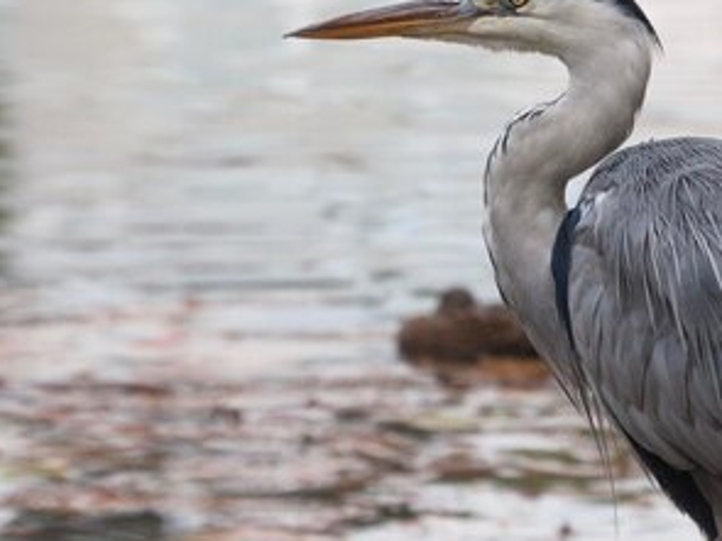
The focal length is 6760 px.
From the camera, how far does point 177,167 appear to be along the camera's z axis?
29.7m

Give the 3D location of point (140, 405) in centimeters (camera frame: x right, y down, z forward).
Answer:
(-69, 42, 2103)

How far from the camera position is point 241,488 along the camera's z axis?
19.2 meters

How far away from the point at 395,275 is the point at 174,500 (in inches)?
254

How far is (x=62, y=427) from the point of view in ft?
66.8

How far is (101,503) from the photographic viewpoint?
18749 mm

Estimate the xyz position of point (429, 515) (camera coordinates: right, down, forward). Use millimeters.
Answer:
(189, 676, 18666)

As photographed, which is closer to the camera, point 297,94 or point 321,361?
point 321,361

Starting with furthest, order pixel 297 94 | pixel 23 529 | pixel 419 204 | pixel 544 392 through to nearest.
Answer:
pixel 297 94 → pixel 419 204 → pixel 544 392 → pixel 23 529

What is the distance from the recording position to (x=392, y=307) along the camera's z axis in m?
24.1

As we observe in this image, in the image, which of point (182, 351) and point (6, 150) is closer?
point (182, 351)

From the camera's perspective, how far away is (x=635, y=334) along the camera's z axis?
1382 cm

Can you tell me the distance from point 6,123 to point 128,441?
38.1ft

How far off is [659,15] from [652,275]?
27133 millimetres

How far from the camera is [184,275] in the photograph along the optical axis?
25.0 meters

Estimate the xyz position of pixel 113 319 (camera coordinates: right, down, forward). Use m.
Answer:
(-0.86, 0.17, 23.40)

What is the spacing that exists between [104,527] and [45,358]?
3924mm

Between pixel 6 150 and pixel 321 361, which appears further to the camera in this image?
pixel 6 150

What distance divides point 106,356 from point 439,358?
1102 mm

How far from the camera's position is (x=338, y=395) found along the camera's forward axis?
21304mm

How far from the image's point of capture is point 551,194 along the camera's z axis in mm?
14466

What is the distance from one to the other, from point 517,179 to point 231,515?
433 cm

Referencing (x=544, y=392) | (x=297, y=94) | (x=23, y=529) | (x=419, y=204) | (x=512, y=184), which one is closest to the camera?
(x=512, y=184)
